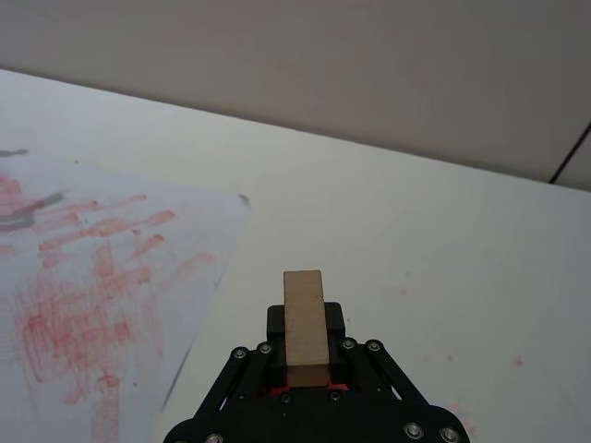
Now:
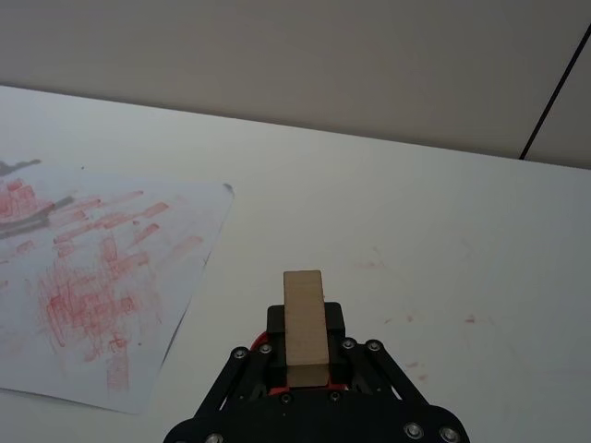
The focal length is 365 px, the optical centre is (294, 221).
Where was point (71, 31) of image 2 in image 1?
[78, 12]
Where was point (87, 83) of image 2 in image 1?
[90, 70]
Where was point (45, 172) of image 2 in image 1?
[35, 165]
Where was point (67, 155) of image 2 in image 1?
[62, 148]
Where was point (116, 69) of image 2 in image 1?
[124, 58]
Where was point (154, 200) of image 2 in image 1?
[159, 207]
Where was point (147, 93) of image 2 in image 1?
[155, 87]
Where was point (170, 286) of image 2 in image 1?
[174, 312]
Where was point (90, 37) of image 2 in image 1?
[99, 20]
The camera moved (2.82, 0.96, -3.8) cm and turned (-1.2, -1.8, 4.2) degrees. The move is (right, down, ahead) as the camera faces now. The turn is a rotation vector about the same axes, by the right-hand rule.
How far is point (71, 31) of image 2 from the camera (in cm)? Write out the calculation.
In image 1: (78, 12)
Lens distortion: small
Without the rotation = (78, 12) rotated by (1.2, 1.8, -4.2) degrees = (76, 22)
Parallax in y = 22 - 31 = -9 px, too small to triangulate
Depth ≈ 42.9 cm
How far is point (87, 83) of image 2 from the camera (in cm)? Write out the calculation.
In image 1: (90, 70)
Lens distortion: small
Without the rotation = (90, 70) rotated by (1.2, 1.8, -4.2) degrees = (93, 79)
Parallax in x = 93 - 87 = 6 px, too small to triangulate
Depth ≈ 48.0 cm
